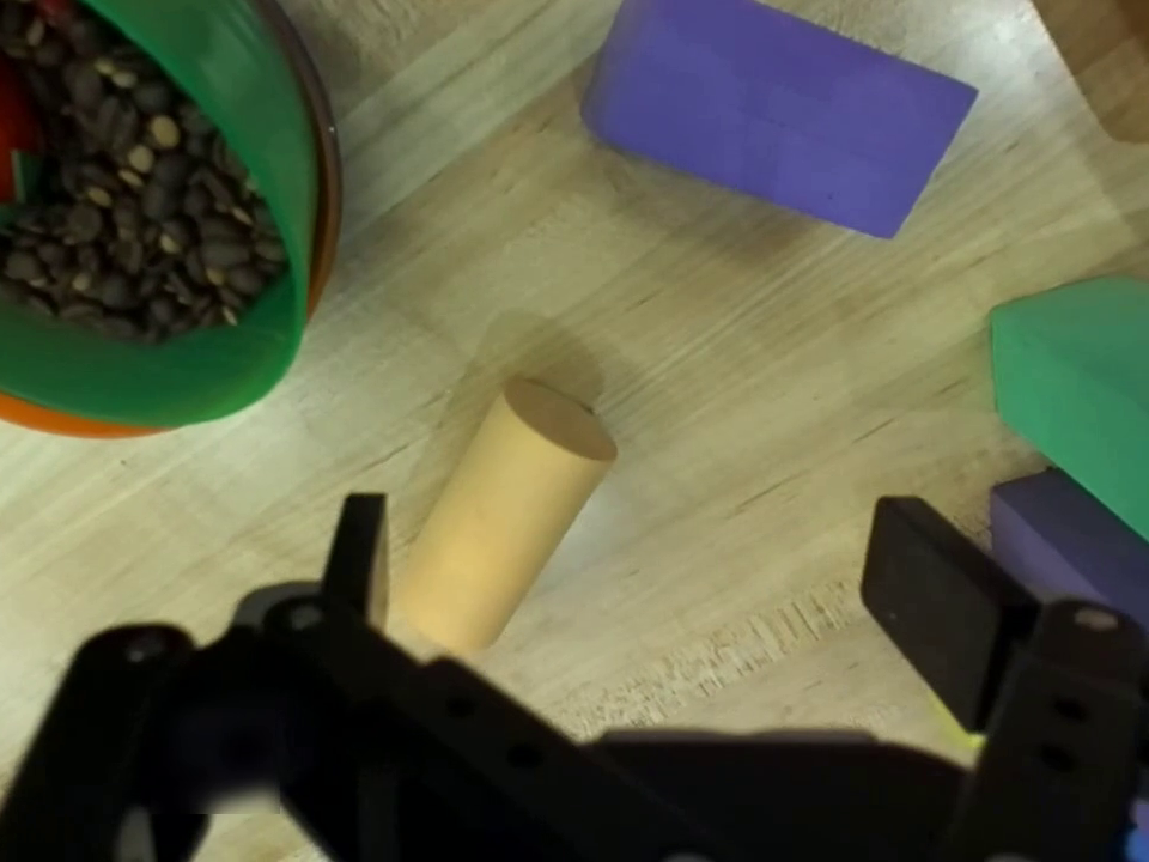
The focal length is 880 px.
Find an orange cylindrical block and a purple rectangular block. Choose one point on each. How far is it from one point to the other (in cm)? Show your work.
Orange cylindrical block: pixel (539, 456), depth ≈ 23.5 cm
Purple rectangular block: pixel (740, 93), depth ≈ 19.3 cm
Offset in the image plane ≈ 9.1 cm
Depth offset = 23.5 - 19.3 = 4.2 cm
Distance = √(offset in the image plane² + depth offset²) = √(9.1² + 4.2²) = 10.0 cm
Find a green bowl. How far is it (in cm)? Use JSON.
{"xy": [187, 381], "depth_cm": 21.6}
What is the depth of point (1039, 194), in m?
0.241
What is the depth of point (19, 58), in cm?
17.8
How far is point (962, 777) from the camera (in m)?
0.085
